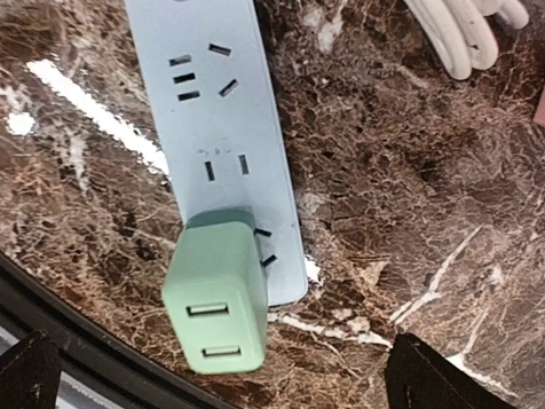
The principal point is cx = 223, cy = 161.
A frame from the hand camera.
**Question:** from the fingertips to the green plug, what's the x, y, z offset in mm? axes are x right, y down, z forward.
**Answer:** (-2, -11, 13)

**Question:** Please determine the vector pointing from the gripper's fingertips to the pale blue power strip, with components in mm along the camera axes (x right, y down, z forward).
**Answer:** (-4, -68, 44)

